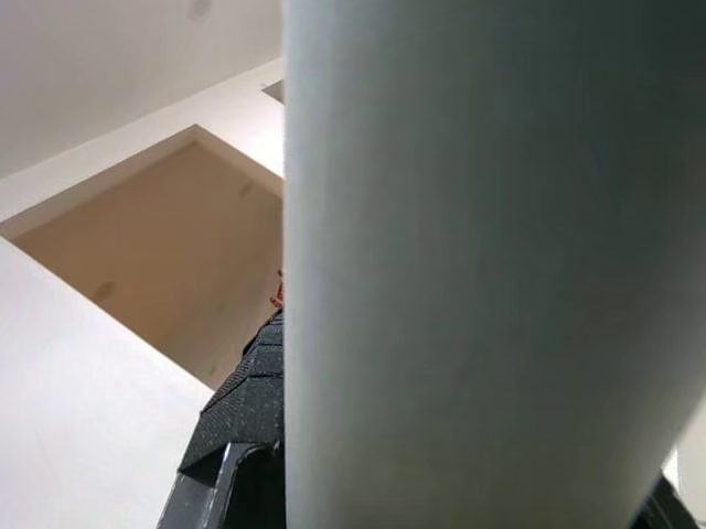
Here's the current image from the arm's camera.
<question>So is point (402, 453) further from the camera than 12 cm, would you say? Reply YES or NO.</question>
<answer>NO</answer>
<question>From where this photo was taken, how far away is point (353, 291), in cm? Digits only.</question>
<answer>4.9</answer>
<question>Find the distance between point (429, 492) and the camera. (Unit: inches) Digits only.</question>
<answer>2.3</answer>
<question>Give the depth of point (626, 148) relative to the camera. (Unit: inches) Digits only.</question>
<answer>1.6</answer>
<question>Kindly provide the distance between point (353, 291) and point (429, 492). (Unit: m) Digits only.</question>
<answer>0.030</answer>
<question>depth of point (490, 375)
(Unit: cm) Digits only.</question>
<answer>5.0</answer>
